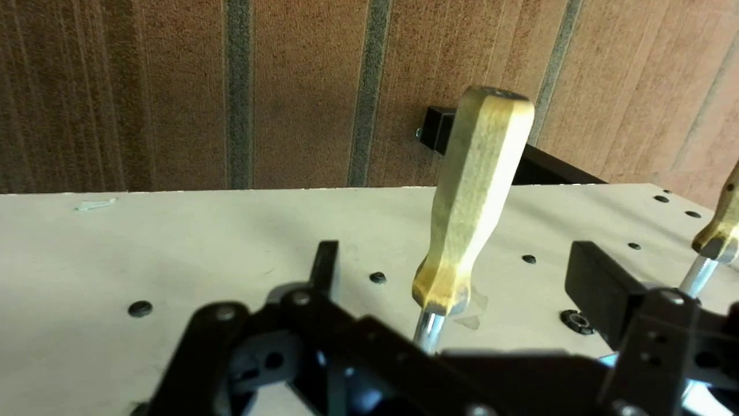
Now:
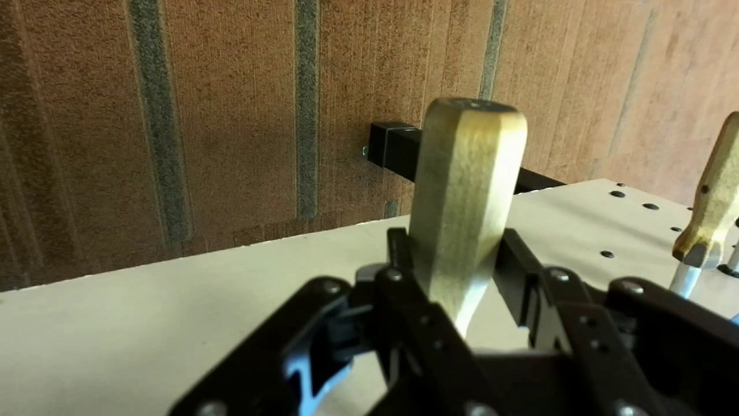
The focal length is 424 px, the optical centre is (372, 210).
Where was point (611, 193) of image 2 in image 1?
[655, 197]
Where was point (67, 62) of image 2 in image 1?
[167, 18]
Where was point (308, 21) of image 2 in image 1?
[381, 2]
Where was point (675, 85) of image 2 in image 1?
out of view
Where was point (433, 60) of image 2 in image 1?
[498, 52]
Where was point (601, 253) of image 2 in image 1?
[629, 244]
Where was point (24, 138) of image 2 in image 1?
[124, 82]
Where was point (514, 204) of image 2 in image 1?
[553, 192]
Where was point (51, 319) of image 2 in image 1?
[154, 216]
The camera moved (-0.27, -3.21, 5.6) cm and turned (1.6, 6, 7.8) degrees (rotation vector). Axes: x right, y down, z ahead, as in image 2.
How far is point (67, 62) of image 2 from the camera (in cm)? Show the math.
Match in image 1: (167, 18)
Lens distortion: small
Corrected for the turn = (167, 18) rotated by (-1.6, -6, -7.8) degrees = (87, 55)
Parallax in x = 87 - 67 = 20 px
Pixels from centre = 87 - 372 = -285 px
Depth = (focal length * move right - pixels from centre * move ahead) / parallax = (424 * (-0.27) - (-285) * 5.6) / 20 = (-114.48 - (-1596)) / 20 = 1481.52 / 20 = 74.1 cm
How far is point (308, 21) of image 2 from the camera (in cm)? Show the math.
Match in image 1: (381, 2)
Lens distortion: small
Corrected for the turn = (381, 2) rotated by (-1.6, -6, -7.8) degrees = (309, 19)
Parallax in y = 19 - 21 = -2 px, too small to triangulate
Depth: about 93.7 cm
